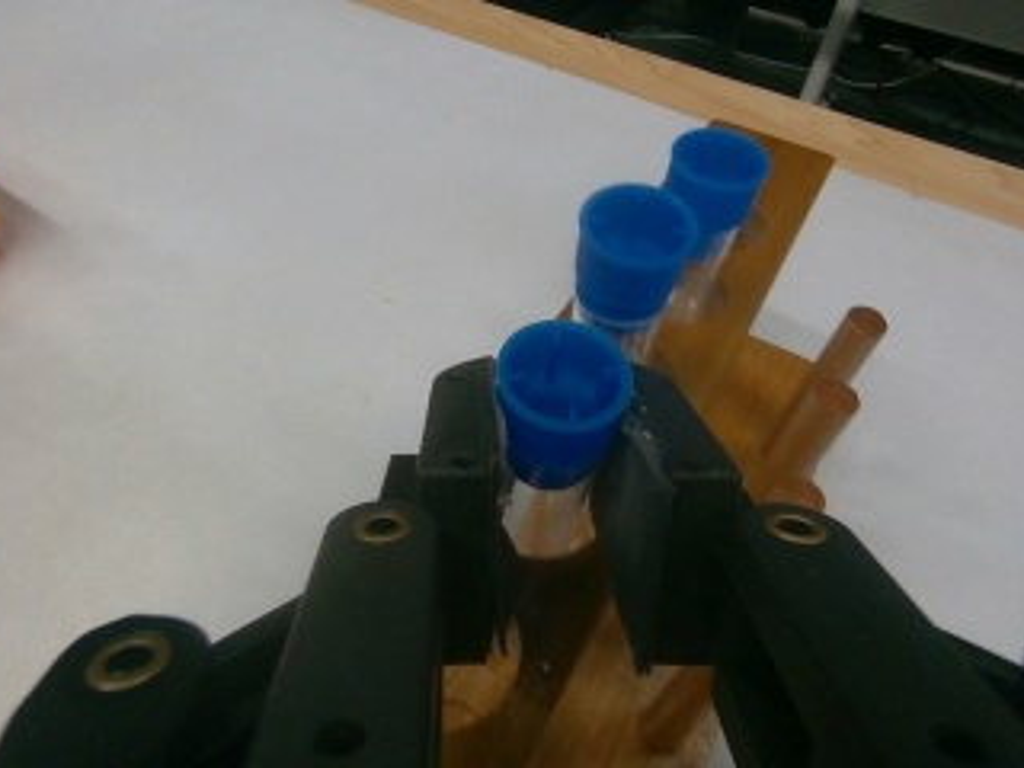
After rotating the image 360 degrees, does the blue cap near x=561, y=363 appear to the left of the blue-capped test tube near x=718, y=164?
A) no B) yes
B
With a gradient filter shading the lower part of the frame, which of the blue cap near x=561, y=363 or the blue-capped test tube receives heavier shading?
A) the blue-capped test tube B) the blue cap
B
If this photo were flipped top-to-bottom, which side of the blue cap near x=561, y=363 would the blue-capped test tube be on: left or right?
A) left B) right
B
